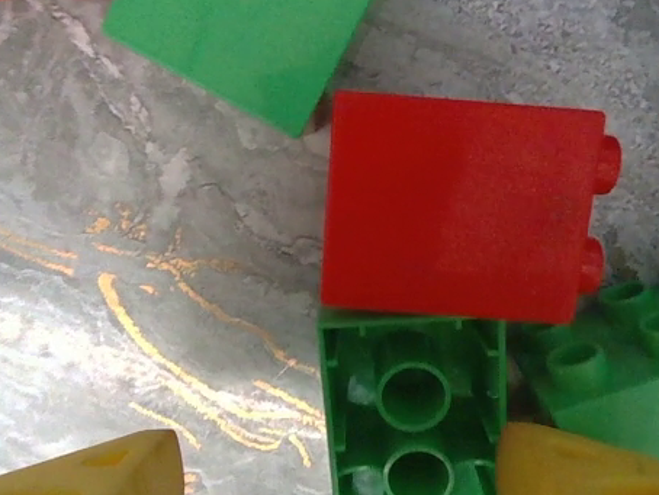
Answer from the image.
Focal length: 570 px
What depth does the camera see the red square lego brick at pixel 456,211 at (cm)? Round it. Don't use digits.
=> Eight centimetres
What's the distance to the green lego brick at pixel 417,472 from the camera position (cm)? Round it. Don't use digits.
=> Eleven centimetres
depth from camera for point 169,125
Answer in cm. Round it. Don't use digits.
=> Eleven centimetres
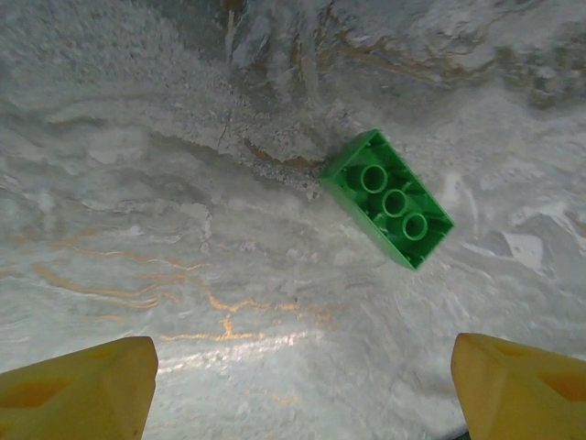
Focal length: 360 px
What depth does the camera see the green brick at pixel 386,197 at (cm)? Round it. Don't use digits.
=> Eighteen centimetres
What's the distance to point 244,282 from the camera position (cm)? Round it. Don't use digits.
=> Seventeen centimetres
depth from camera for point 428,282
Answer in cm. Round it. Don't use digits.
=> Twenty centimetres
